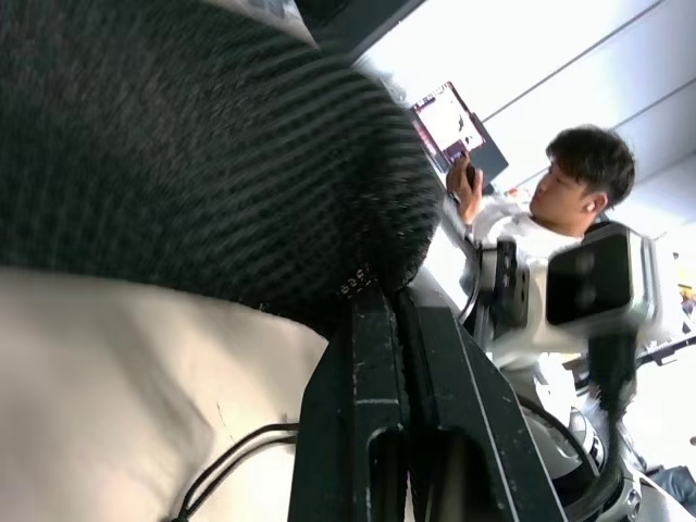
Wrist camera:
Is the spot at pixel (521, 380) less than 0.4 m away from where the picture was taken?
Yes
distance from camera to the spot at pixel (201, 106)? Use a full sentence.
The camera depth at the spot at pixel (201, 106) is 0.079 m.
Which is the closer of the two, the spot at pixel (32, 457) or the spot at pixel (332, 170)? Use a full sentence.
Between the spot at pixel (32, 457) and the spot at pixel (332, 170), the one closer to the camera is the spot at pixel (332, 170).
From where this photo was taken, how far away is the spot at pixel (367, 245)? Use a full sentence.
Along the camera's viewing axis, the spot at pixel (367, 245) is 0.089 m out.
